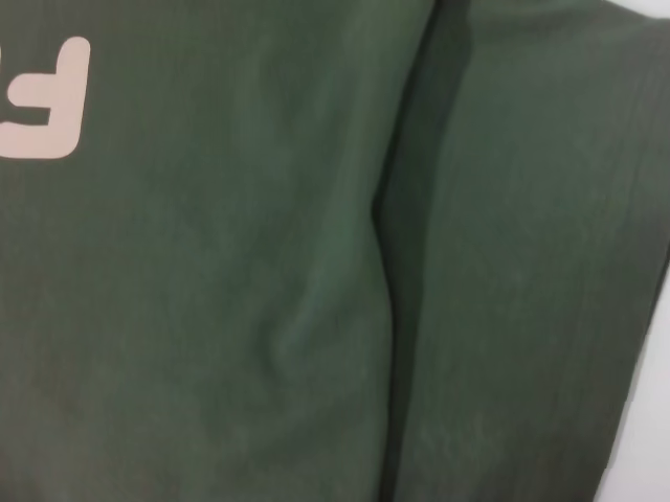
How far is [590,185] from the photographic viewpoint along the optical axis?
20.6cm

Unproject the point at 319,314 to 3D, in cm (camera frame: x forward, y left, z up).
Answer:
(20.6, 0.7, -2.0)

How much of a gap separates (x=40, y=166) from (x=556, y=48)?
186 mm

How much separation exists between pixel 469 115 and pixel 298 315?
8.8 centimetres

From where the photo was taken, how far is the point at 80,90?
0.780ft

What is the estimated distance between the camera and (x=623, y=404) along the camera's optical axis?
0.195 metres

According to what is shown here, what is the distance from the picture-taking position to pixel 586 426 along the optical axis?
194mm

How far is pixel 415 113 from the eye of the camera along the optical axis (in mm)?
217

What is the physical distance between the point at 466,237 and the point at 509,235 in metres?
0.014

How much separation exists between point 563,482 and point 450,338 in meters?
0.054

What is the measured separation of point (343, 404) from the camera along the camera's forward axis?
0.200 m

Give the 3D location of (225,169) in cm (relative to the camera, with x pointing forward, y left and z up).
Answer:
(22.2, 4.0, 2.9)

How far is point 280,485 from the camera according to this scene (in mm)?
199

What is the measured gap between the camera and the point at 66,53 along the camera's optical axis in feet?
0.790

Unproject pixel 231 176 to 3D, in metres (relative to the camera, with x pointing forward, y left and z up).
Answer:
(0.221, 0.038, 0.027)

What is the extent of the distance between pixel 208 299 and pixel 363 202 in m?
0.062

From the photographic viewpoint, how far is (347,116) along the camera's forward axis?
218mm

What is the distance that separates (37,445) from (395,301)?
12.9 centimetres
